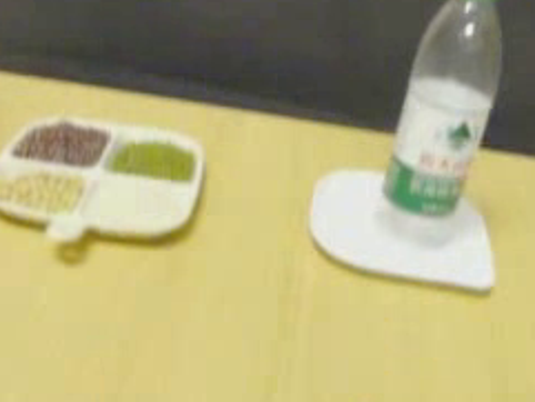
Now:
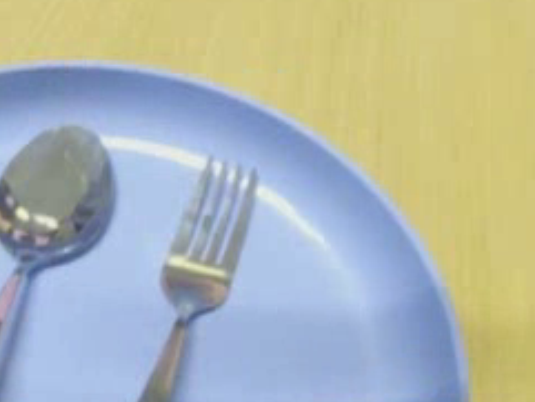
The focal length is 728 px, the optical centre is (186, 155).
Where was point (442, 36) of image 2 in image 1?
[360, 376]
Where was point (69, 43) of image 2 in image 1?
out of view
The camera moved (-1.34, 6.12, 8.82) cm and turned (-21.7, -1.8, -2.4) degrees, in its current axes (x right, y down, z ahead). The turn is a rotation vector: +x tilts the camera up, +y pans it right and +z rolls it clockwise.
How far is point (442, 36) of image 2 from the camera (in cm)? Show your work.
Match in image 1: (360, 376)
Lens distortion: too large to triangulate
Estimated depth ~ 33.6 cm
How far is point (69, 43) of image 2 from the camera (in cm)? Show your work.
Match in image 1: out of view, so can't triangulate
Estimated depth ~ 30.5 cm
